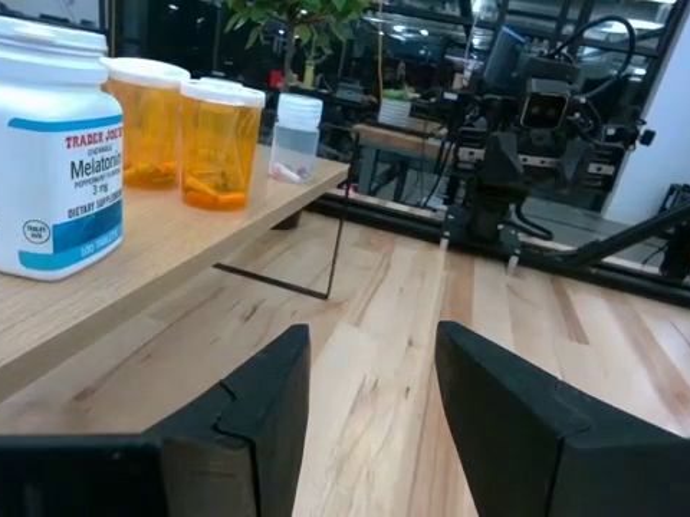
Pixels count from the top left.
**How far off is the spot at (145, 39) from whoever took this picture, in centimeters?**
353.5 centimeters

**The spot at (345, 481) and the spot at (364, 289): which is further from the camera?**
The spot at (364, 289)

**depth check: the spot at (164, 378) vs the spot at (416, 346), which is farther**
The spot at (416, 346)

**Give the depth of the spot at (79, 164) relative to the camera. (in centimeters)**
15.3 centimeters

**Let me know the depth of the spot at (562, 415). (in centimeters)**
6.3 centimeters

